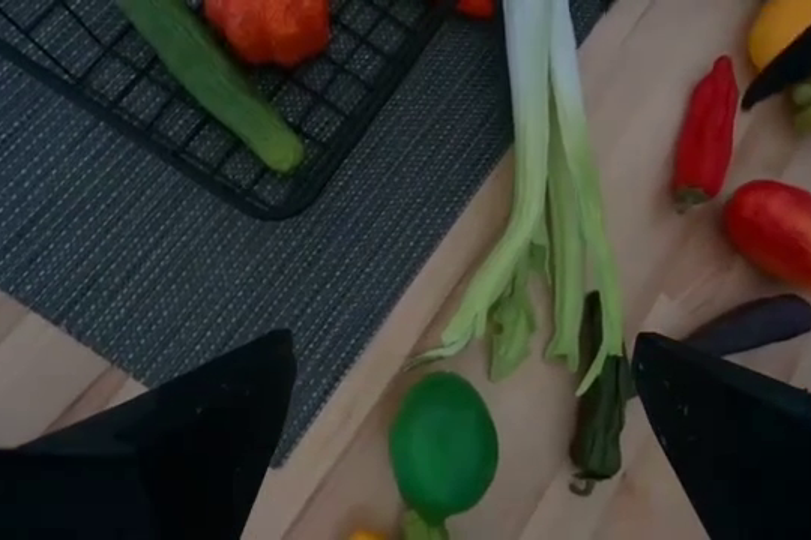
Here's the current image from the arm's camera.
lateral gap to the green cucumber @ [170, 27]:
16.9 cm to the left
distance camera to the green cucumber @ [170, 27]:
29.5 cm
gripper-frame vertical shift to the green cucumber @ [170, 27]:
9.7 cm up
